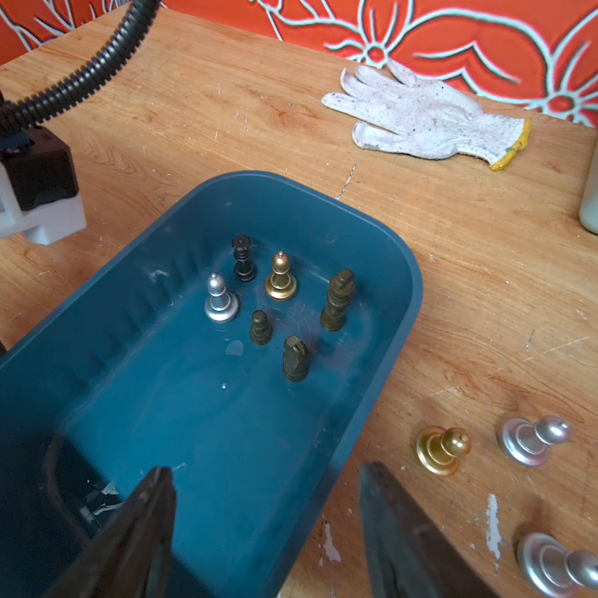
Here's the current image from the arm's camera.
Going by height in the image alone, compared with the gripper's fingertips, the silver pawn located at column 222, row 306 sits higher.
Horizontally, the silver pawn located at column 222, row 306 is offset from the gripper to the left.
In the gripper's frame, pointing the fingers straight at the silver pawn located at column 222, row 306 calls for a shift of 3.4 cm to the left and 3.0 cm down.
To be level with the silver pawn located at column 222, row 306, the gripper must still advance 15.2 cm.
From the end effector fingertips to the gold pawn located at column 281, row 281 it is 17.2 cm.
